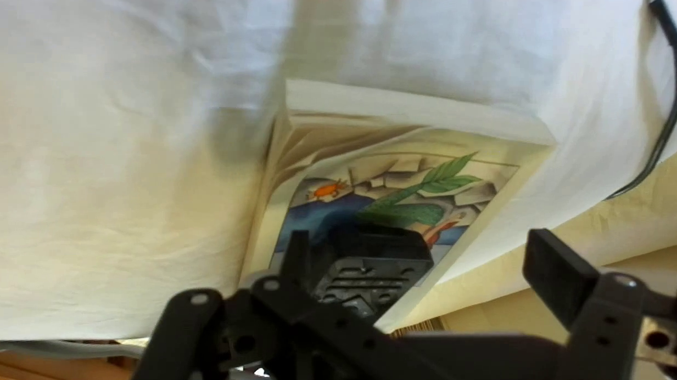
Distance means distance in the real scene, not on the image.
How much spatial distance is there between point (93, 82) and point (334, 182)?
8.8 cm

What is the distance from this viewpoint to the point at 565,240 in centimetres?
86.7

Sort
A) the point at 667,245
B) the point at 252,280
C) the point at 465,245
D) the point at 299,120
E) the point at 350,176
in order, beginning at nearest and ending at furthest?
the point at 299,120
the point at 350,176
the point at 252,280
the point at 465,245
the point at 667,245

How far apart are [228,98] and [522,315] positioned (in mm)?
1160

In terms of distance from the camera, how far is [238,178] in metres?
0.169

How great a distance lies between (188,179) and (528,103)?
161 millimetres

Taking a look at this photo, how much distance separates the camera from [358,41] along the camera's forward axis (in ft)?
0.490

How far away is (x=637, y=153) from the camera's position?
0.877 ft

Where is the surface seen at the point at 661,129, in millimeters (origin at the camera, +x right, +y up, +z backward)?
(210, 40, -259)

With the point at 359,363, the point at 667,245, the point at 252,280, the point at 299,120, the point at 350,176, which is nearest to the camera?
the point at 359,363

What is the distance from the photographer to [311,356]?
0.094m

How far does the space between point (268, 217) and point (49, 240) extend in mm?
86

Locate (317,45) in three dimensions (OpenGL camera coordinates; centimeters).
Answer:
(-0.7, 5.2, -14.6)

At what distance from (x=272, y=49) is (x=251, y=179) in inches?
2.19

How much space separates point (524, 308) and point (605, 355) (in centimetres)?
116.2

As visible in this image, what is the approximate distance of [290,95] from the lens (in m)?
0.142

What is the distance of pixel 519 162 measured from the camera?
0.184 metres

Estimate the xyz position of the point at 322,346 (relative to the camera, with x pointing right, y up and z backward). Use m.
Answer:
(-0.003, -0.034, -0.087)

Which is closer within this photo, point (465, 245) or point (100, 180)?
point (100, 180)

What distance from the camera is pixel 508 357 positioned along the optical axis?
0.286ft

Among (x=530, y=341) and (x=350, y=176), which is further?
(x=350, y=176)

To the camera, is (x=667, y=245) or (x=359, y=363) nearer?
(x=359, y=363)

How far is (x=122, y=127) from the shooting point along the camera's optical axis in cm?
13.9
